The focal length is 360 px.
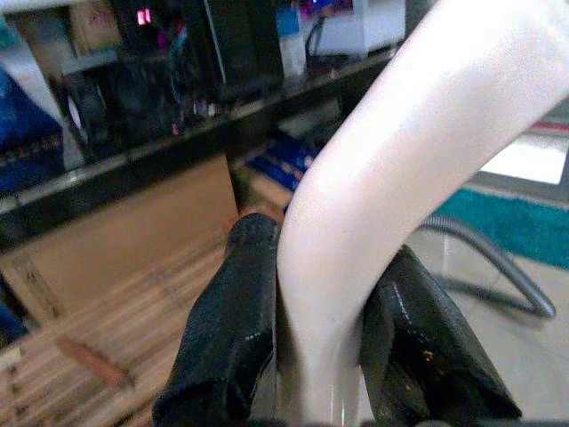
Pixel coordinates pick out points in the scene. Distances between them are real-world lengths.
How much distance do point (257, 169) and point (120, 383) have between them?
585 millimetres

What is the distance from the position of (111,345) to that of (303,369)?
58.8 cm

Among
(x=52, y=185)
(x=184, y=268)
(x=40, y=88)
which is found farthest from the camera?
(x=40, y=88)

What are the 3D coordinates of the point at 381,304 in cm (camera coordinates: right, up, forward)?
(1.6, -1.6, 6.1)

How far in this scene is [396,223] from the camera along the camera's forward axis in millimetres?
62

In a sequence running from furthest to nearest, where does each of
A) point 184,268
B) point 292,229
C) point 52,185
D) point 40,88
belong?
point 40,88
point 184,268
point 52,185
point 292,229

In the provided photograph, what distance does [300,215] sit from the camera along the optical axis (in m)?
0.064

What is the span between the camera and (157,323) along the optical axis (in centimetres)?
57.9

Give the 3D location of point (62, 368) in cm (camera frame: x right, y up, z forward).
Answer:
(-33.1, -23.8, 53.5)

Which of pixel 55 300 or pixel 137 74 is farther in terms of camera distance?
pixel 137 74

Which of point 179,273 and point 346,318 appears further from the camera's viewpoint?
point 179,273

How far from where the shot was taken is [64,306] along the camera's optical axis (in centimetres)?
65.1

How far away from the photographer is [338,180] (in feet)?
0.197

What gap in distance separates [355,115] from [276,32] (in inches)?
32.11

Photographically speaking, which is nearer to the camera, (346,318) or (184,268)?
(346,318)

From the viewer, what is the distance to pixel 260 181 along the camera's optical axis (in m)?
0.914

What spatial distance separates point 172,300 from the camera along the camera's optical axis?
0.621m

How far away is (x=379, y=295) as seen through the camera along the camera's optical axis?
6.2 centimetres

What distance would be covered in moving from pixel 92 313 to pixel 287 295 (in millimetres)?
677

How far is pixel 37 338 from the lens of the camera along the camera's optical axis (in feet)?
1.968

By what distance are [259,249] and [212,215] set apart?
2.511 feet

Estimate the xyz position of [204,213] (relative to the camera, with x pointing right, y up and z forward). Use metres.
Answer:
(-0.180, -0.009, 0.808)

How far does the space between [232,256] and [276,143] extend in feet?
3.166
